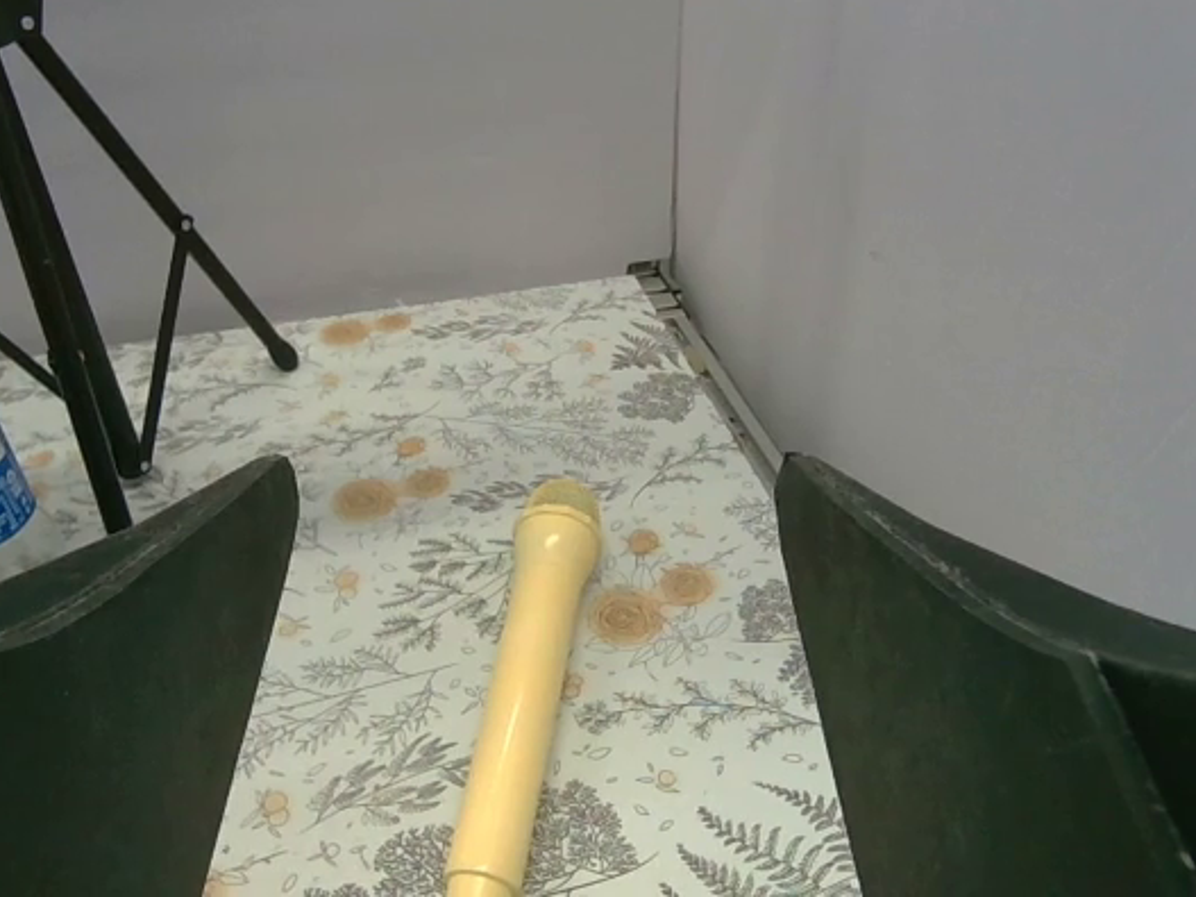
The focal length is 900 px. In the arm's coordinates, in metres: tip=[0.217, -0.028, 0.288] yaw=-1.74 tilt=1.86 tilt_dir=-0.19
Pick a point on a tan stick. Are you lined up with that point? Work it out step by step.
Tan stick: at (520, 718)
Going straight down, the gripper lands: below the image
Gap right in the image ≈ -0.020 m
Gap up in the image ≈ 0.125 m
Image right, in the arm's axes = (cos(yaw), sin(yaw)) = (cos(-1.74), sin(-1.74)) = (-0.168, -0.986)
Image up, in the arm's axes = (-sin(yaw), cos(yaw)) = (0.986, -0.168)
Move = gap right × image right + gap up × image up = -0.020 × (-0.168, -0.986) + 0.125 × (0.986, -0.168) = (0.127, -0.001) m
New position = tip + move = (0.217, -0.028) + (0.127, -0.001) = (0.344, -0.029) m
Distance to move = √(0.127² + (-0.001)²) = 0.127 m
Lined up (within 0.02 m)? 0.127 ≥ 0.02, so no
